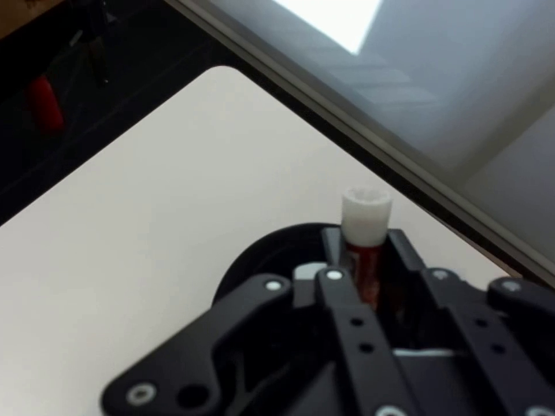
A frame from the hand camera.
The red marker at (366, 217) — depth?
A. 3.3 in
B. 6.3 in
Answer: B
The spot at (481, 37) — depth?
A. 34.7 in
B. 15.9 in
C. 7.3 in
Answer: A
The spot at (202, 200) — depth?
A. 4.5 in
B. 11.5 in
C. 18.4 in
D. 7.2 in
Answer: B
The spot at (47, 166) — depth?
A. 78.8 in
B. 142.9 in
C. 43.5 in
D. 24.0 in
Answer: C
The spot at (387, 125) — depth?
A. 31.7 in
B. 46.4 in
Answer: B
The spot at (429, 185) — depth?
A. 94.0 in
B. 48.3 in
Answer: B
